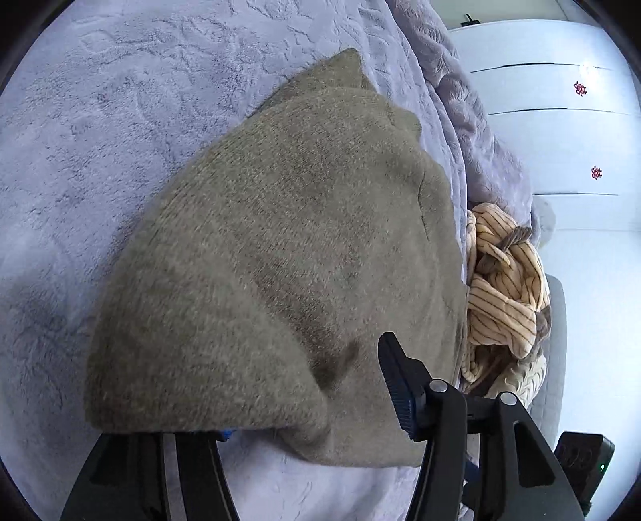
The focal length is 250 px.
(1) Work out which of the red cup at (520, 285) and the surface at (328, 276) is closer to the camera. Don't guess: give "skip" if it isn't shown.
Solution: skip
